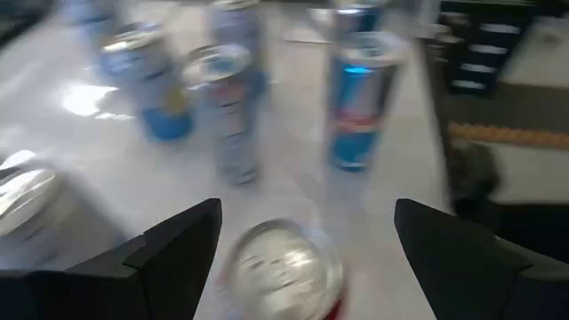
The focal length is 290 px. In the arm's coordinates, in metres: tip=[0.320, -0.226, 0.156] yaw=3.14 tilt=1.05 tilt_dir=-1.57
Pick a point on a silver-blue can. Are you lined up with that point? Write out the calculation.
Silver-blue can: at (220, 68)
Spot straight below the gripper: (302, 316)
Error right in the picture ≈ -0.063 m
Error up in the picture ≈ 0.144 m
Picture right, in the arm's axes = (cos(yaw), sin(yaw)) = (cos(3.14), sin(3.14)) = (-1.000, 0.002)
Picture up, in the arm's axes = (-sin(yaw), cos(yaw)) = (-0.002, -1.000)
Move = error right · picture right + error up · picture up = -0.063 · (-1.000, 0.002) + 0.144 · (-0.002, -1.000) = (0.063, -0.144) m
Goal = tip + move = (0.320, -0.226) + (0.063, -0.144) = (0.383, -0.370) m
Length of the move = √(0.063² + (-0.144)²) = 0.157 m
Lined up (within 0.02 m)? 0.157 ≥ 0.02, so no
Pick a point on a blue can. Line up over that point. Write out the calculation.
Blue can: at (368, 58)
Spot straight below the gripper: (302, 316)
Error right in the picture ≈ 0.055 m
Error up in the picture ≈ 0.155 m
Picture right, in the arm's axes = (cos(yaw), sin(yaw)) = (cos(3.14), sin(3.14)) = (-1.000, 0.002)
Picture up, in the arm's axes = (-sin(yaw), cos(yaw)) = (-0.002, -1.000)
Move = error right · picture right + error up · picture up = 0.055 · (-1.000, 0.002) + 0.155 · (-0.002, -1.000) = (-0.055, -0.155) m
Goal = tip + move = (0.320, -0.226) + (-0.055, -0.155) = (0.265, -0.381) m
Length of the move = √((-0.055)² + (-0.155)²) = 0.164 m
Already lined up (within 0.02 m)? 0.164 ≥ 0.02, so no
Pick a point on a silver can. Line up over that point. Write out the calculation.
Silver can: at (58, 231)
Spot straight below the gripper: (302, 316)
Error right in the picture ≈ -0.150 m
Error up in the picture ≈ 0.024 m
Picture right, in the arm's axes = (cos(yaw), sin(yaw)) = (cos(3.14), sin(3.14)) = (-1.000, 0.002)
Picture up, in the arm's axes = (-sin(yaw), cos(yaw)) = (-0.002, -1.000)
Move = error right · picture right + error up · picture up = -0.150 · (-1.000, 0.002) + 0.024 · (-0.002, -1.000) = (0.150, -0.024) m
Goal = tip + move = (0.320, -0.226) + (0.150, -0.024) = (0.470, -0.250) m
Length of the move = √(0.150² + (-0.024)²) = 0.152 m
Already lined up (within 0.02 m)? 0.152 ≥ 0.02, so no
